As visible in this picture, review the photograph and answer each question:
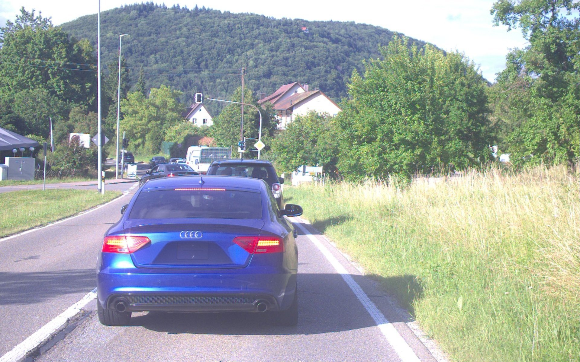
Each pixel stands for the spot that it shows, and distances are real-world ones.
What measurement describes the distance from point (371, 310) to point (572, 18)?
29690 mm

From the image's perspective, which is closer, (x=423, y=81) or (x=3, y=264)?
(x=3, y=264)

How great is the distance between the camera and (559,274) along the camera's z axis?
10.5 m

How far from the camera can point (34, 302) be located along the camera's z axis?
36.8 feet

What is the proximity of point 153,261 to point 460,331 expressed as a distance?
105 inches

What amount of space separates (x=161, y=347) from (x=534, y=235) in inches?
245

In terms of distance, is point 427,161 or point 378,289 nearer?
point 378,289

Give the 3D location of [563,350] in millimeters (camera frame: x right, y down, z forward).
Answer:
(1992, 1247, 7494)

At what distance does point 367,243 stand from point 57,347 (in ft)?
31.7

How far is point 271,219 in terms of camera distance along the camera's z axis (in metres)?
8.84

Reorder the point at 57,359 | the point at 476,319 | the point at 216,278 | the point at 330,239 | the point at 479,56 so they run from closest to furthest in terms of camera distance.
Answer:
the point at 57,359
the point at 216,278
the point at 476,319
the point at 330,239
the point at 479,56

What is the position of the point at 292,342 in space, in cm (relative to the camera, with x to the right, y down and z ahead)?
(3, 140, 885)

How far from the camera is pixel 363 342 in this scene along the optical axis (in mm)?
8883

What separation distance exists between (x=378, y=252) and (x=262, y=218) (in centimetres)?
702

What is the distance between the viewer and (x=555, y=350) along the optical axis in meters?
7.77

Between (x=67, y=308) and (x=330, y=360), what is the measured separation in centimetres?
373

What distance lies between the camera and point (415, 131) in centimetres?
4074

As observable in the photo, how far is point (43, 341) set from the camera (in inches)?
346

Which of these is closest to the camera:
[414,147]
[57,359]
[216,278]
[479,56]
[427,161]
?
[57,359]

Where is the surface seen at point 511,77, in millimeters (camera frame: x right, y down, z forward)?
(7869, -3518, 36460)

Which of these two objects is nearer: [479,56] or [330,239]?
[330,239]

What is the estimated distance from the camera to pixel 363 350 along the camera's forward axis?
854 cm

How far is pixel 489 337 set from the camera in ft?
27.6
